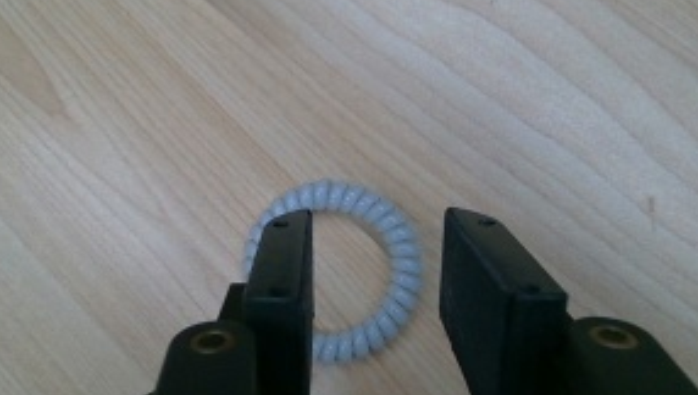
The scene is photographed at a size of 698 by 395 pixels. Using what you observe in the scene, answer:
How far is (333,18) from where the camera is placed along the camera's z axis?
0.169 metres

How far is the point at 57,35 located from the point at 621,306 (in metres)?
0.196

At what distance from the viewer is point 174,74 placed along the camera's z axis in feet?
0.560

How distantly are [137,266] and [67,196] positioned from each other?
3.4 centimetres

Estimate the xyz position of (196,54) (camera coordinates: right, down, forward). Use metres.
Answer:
(-0.049, -0.046, 0.171)

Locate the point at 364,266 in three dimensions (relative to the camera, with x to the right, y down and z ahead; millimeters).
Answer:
(5, 21, 158)

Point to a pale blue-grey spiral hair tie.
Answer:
(355, 193)

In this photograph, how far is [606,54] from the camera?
0.161 meters

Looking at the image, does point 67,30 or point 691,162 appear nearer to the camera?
point 691,162

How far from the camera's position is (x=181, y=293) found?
161 millimetres

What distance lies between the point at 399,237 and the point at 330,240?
0.069ft

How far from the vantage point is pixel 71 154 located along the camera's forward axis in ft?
0.557

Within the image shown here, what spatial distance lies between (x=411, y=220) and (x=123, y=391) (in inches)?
4.01

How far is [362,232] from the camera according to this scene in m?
0.159

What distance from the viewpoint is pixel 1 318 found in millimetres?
164

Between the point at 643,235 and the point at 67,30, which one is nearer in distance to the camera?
the point at 643,235

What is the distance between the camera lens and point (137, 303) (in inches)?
6.34
